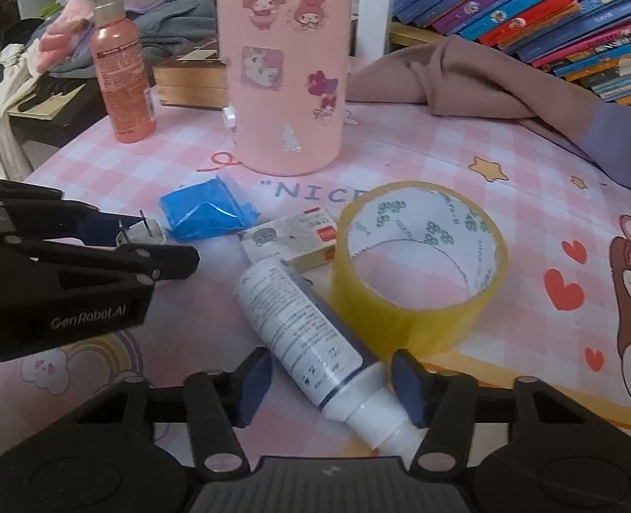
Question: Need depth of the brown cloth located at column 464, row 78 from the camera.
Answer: About 0.337 metres.

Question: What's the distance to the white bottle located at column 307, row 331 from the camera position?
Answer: About 0.144 metres.

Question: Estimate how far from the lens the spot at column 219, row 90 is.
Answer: About 0.307 metres.

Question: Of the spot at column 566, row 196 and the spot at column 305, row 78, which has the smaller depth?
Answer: The spot at column 305, row 78.

